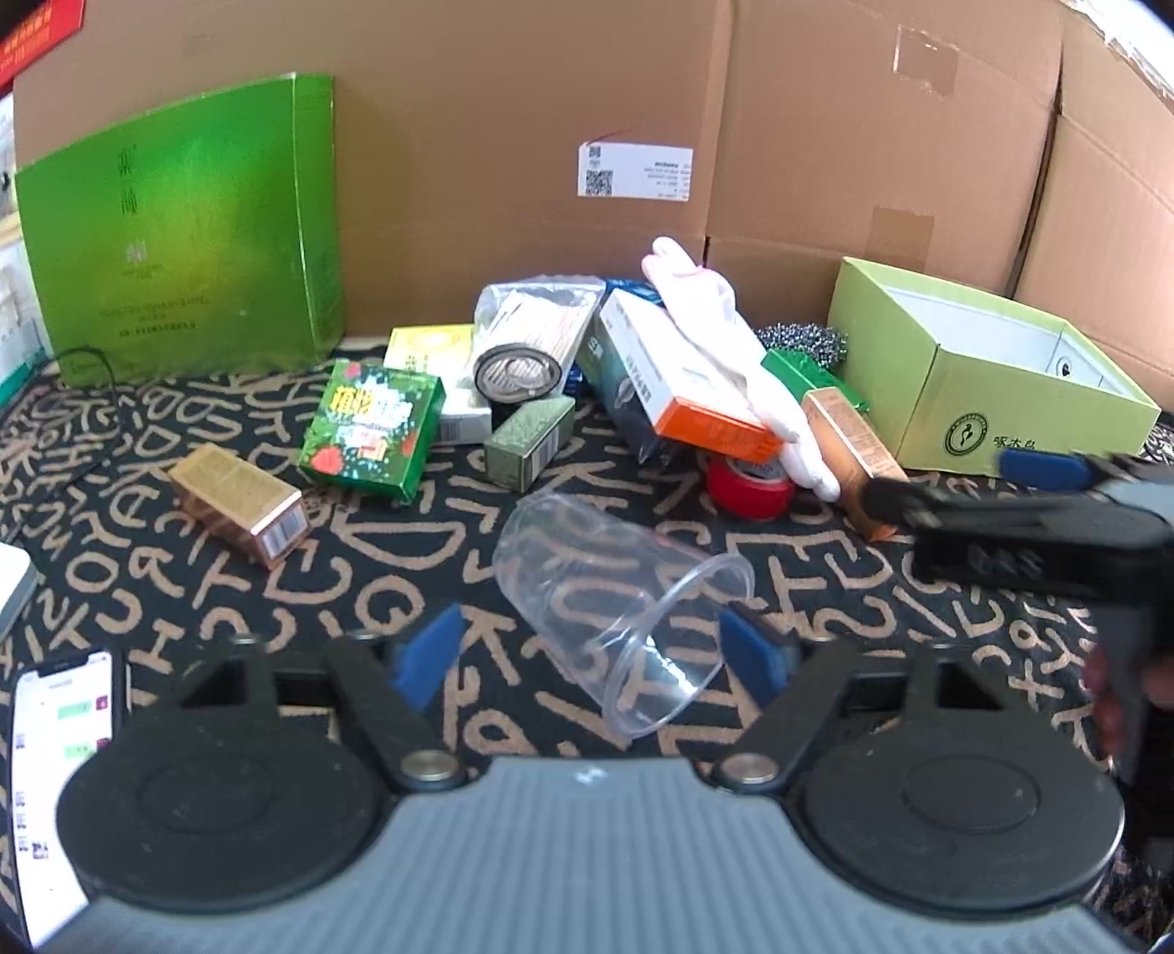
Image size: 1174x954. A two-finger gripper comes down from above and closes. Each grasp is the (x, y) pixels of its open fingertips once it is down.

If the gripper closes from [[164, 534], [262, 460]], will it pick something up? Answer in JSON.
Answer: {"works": true}

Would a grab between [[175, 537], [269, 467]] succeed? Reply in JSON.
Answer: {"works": true}

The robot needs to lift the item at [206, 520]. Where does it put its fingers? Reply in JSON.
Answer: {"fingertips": [[178, 555], [277, 461]]}

